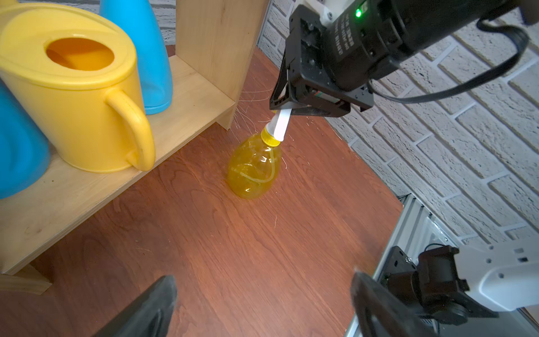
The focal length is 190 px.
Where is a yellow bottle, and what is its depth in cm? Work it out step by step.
Position in the image: (255, 160)
Endpoints: (237, 148), (281, 156)
Apparent span = √((281 - 237)² + (156 - 148)²) = 45 px
Real span ≈ 7.4 cm
Distance from the camera = focal length × real span / apparent span = 190 × 7.4 / 45 = 31.2 cm
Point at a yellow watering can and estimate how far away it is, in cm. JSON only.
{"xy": [68, 55], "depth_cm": 15.7}
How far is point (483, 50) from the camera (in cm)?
38.6
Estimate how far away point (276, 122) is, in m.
0.25
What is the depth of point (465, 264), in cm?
27.0
